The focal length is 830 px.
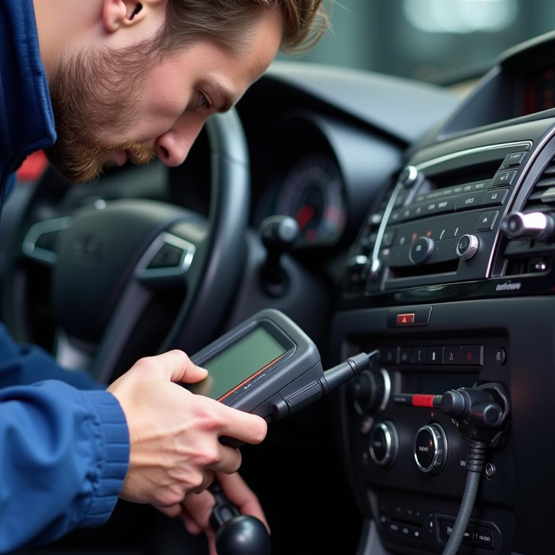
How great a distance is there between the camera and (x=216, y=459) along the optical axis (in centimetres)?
72

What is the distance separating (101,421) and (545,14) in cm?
626

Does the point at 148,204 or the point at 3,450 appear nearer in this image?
the point at 3,450

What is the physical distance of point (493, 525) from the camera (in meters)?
0.79

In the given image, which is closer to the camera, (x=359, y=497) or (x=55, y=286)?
(x=359, y=497)

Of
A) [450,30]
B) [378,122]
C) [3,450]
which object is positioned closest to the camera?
[3,450]

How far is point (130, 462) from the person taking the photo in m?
0.69

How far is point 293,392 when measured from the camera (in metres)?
0.79

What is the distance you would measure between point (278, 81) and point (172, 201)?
0.29m

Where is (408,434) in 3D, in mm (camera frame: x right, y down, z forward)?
(141, 169, 885)

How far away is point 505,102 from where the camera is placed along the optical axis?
3.44ft

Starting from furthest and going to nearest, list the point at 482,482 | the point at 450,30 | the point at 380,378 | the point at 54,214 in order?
the point at 450,30
the point at 54,214
the point at 380,378
the point at 482,482

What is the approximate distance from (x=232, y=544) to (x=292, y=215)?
717 mm

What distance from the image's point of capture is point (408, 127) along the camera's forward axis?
4.10 ft

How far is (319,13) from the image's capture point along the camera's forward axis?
0.98m

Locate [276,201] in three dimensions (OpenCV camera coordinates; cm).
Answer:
(0, -14, 151)

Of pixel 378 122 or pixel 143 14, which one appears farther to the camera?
pixel 378 122

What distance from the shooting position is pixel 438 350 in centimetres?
84

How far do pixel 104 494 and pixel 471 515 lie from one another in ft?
1.19

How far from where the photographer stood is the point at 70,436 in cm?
64

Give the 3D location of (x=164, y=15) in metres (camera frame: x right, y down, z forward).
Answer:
(-0.11, -0.27, 0.84)

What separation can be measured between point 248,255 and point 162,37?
417 mm

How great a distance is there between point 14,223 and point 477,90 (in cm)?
102
